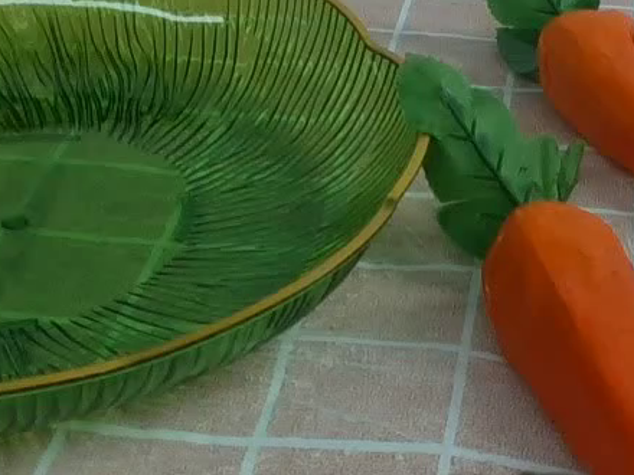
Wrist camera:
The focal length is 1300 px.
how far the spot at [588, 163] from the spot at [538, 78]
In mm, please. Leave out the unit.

63

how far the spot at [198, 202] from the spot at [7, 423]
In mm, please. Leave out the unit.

127

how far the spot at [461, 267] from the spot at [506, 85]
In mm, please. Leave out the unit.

118

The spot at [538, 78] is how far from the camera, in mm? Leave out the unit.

493

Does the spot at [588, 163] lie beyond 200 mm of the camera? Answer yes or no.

yes

